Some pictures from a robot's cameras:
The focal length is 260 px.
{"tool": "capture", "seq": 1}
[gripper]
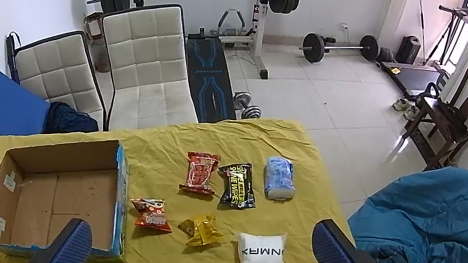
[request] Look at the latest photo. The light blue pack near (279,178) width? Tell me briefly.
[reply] The light blue pack near (279,178): about 6.9 cm.
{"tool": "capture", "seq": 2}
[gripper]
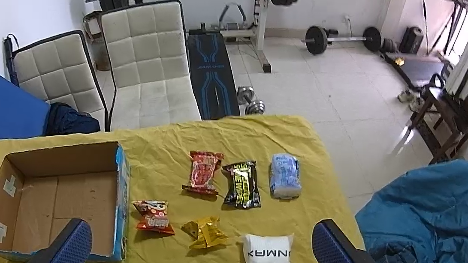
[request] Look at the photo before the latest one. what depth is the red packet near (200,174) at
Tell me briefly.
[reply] Around 62.1 cm.
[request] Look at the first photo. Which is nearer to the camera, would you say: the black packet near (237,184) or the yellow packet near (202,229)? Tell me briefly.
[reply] It looks like the yellow packet is nearer.
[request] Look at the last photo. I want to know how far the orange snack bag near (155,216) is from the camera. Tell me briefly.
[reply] About 51.6 cm from the camera.
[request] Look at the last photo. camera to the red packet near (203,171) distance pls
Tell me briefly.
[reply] Roughly 60.4 cm from the viewpoint.
